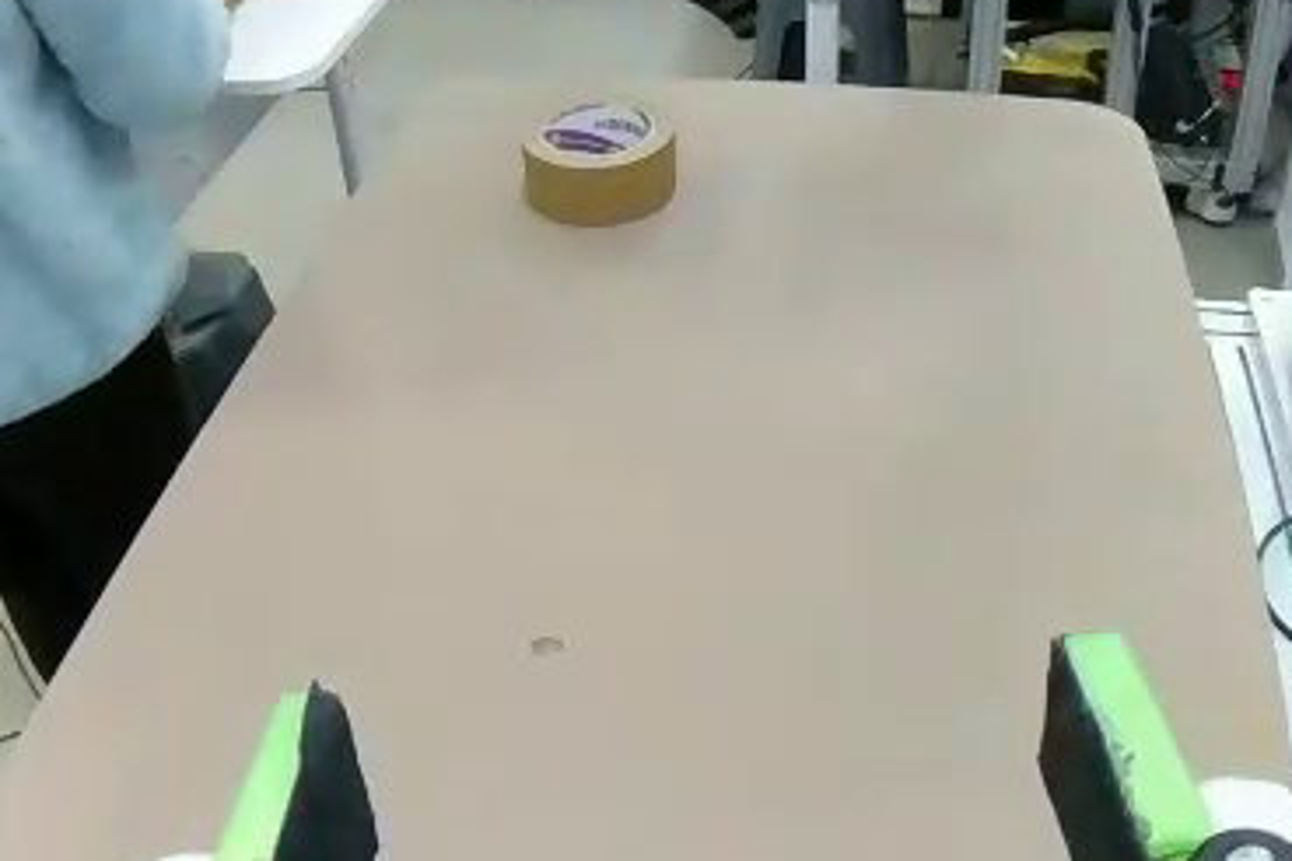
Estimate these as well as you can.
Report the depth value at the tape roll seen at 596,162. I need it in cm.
85.2 cm
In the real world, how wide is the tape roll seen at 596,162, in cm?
10.4 cm
